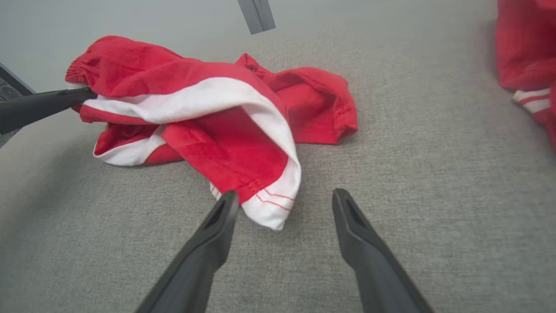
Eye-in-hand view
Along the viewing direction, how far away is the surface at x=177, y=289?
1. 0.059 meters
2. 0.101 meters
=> 1
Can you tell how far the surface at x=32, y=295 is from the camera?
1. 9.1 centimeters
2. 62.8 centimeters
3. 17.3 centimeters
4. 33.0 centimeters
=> 3
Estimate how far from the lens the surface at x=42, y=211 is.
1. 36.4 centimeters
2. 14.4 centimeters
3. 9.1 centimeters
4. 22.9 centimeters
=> 4
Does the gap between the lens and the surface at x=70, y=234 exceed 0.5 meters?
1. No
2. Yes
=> 1
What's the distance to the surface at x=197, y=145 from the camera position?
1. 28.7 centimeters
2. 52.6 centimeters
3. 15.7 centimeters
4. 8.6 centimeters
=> 3
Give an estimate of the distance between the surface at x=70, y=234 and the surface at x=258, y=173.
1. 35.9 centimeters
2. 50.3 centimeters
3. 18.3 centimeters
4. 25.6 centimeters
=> 3
